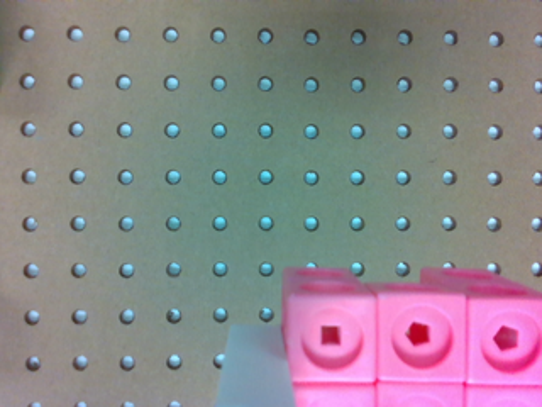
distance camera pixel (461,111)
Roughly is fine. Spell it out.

Two hundred eighty-nine millimetres.

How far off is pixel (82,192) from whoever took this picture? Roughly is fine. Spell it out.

Two hundred eighty-three millimetres.

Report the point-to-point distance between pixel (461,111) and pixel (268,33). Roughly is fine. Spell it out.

One hundred fifteen millimetres.

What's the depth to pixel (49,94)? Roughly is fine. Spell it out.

Two hundred eighty-one millimetres.

